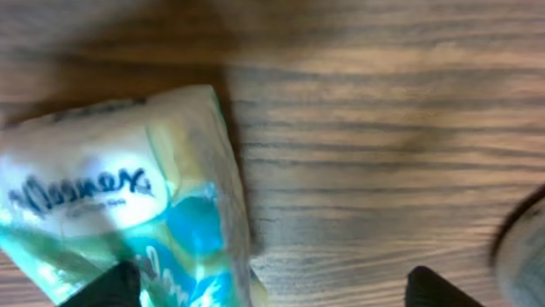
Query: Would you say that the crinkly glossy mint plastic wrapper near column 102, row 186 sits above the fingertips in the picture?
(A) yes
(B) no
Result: A
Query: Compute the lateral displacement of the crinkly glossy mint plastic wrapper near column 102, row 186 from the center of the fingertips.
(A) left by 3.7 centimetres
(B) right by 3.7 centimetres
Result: A
